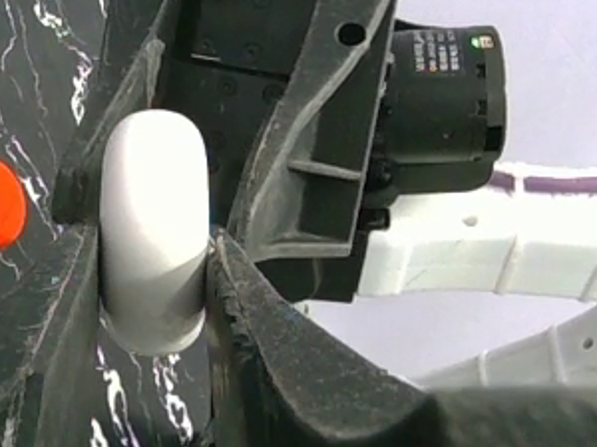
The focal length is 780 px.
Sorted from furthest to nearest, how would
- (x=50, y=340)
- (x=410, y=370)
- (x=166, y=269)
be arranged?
1. (x=410, y=370)
2. (x=166, y=269)
3. (x=50, y=340)

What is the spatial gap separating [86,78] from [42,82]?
0.061 metres

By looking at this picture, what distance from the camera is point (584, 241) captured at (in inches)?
14.85

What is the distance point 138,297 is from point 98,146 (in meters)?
0.054

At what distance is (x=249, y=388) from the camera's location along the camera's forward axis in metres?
0.081

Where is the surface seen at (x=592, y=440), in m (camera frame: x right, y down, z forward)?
(0.012, 0.009, 0.036)

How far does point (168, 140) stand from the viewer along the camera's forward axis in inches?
5.57

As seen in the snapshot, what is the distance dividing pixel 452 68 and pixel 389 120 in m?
0.031

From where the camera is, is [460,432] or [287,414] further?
[287,414]

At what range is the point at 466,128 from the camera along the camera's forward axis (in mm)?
315

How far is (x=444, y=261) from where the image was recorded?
1.258 feet

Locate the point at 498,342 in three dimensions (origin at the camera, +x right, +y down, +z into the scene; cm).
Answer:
(20.4, 12.3, 87.9)

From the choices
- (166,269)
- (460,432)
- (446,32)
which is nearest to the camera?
(460,432)

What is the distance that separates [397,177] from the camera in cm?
33.8

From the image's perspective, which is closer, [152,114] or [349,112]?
[152,114]

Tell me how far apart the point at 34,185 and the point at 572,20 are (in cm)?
50.3

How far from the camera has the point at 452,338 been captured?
89.0 cm

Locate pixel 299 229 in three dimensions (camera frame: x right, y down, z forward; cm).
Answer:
(0.0, 0.1, 22.4)

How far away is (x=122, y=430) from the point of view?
49.8 cm

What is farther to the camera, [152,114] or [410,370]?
[410,370]

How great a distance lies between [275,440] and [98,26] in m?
0.558

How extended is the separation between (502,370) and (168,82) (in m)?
0.354

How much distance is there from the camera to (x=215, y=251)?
13.2cm
